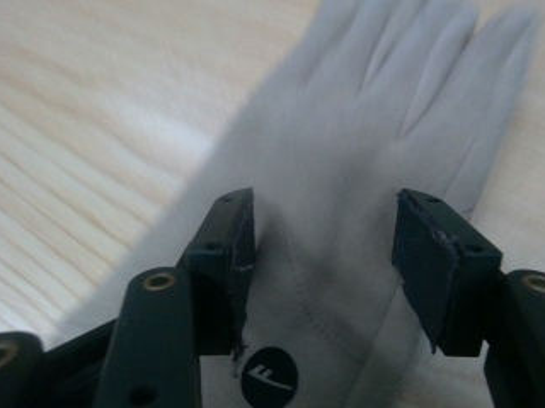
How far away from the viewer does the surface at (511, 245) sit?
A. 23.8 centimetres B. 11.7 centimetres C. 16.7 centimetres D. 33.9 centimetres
B
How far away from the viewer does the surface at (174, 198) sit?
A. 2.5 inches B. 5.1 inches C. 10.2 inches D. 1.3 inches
B
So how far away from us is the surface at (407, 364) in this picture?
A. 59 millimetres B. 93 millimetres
B
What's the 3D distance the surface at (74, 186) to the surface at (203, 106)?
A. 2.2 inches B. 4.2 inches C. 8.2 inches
A
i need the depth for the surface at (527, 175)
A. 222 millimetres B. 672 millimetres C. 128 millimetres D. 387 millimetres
C
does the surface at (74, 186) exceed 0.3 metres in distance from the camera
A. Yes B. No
B
